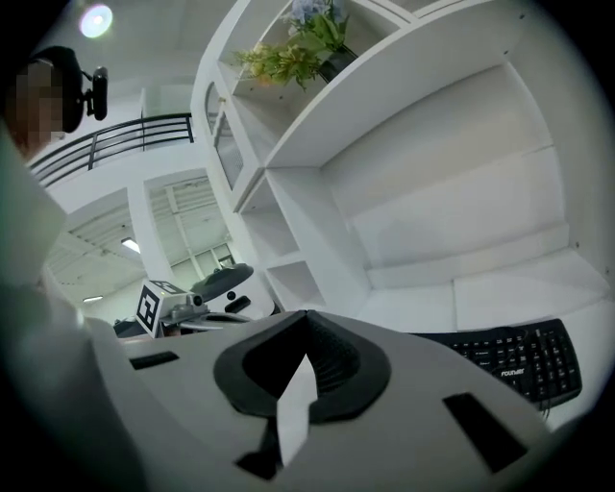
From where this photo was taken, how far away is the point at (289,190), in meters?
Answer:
0.375
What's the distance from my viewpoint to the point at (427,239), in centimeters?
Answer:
35.5
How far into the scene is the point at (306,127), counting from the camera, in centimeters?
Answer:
24.2
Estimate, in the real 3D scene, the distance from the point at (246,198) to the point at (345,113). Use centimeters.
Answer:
37.9
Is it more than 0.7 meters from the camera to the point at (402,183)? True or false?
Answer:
false
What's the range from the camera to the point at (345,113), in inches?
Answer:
9.3
